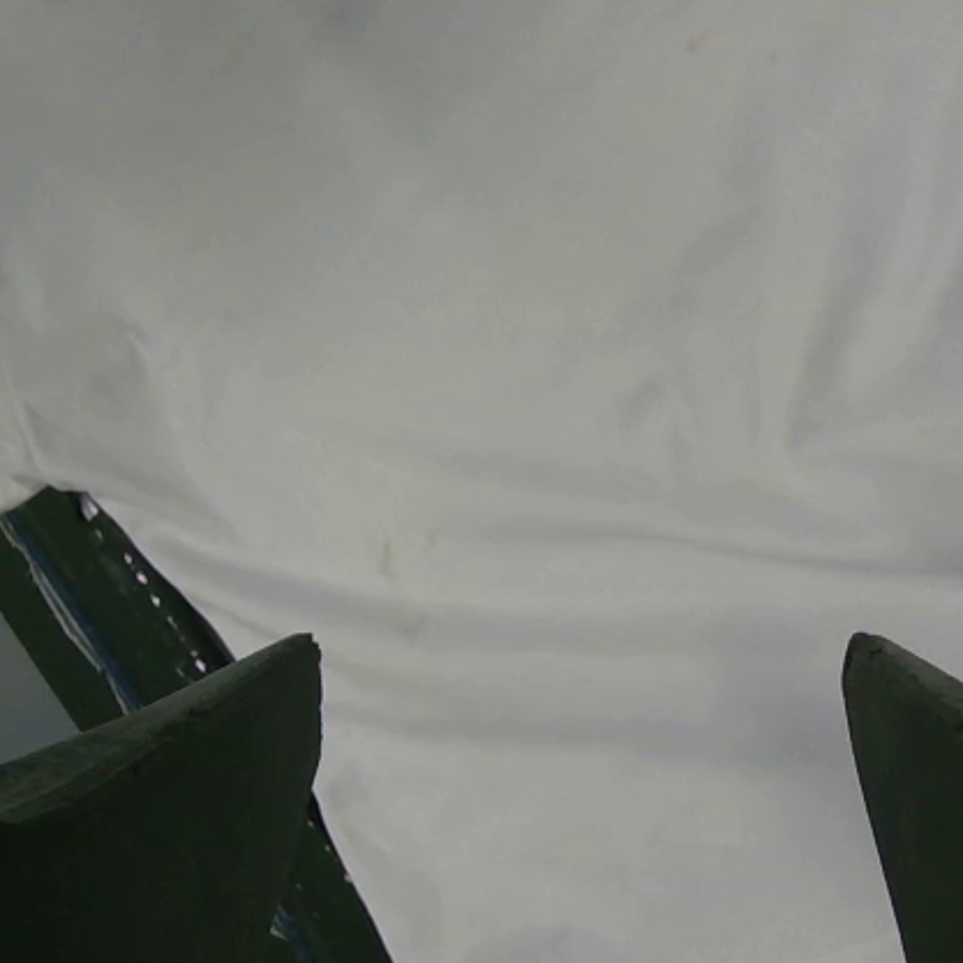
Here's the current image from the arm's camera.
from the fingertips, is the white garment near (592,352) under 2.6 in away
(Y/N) N
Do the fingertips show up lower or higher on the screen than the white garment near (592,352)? lower
